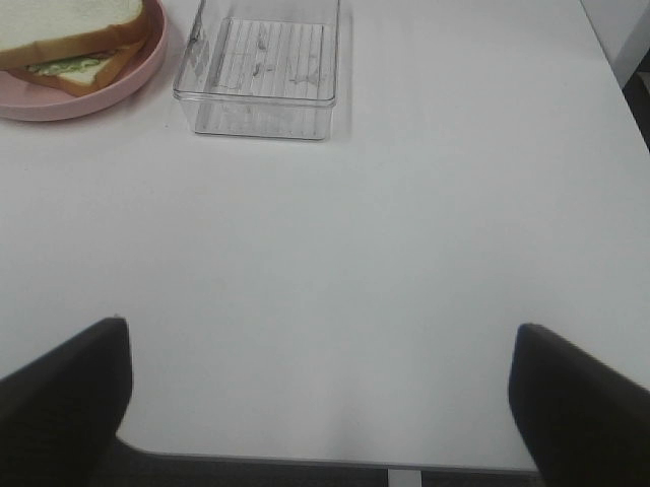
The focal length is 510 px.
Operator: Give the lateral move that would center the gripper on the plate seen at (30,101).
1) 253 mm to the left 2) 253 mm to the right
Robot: 1) 253 mm to the left
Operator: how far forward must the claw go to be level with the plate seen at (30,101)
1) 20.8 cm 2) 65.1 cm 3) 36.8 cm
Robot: 3) 36.8 cm
